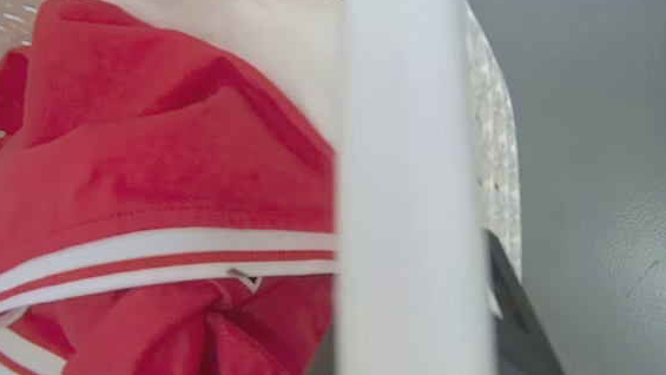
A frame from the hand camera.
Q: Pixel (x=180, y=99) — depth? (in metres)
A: roughly 0.191 m
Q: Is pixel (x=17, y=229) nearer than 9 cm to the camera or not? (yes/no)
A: no
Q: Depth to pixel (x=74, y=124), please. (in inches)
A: roughly 7.6 in
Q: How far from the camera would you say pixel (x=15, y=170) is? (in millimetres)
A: roughly 184 mm
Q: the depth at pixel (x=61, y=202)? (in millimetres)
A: roughly 172 mm
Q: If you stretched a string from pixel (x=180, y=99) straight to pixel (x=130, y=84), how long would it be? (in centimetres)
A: roughly 1.8 cm
